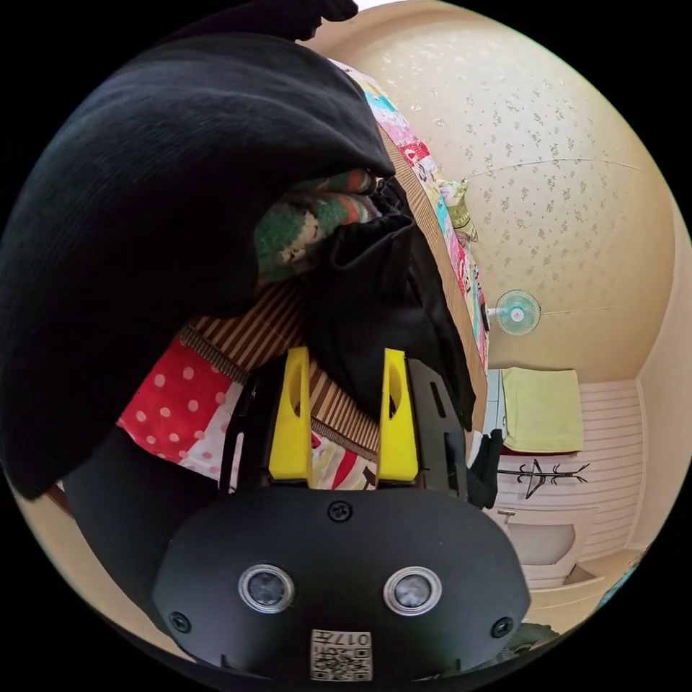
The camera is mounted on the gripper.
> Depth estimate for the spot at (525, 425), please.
174.1 cm
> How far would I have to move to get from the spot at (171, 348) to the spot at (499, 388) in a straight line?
291.7 cm
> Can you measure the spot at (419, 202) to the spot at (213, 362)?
78.2 cm
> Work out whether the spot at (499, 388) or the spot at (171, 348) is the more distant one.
the spot at (499, 388)
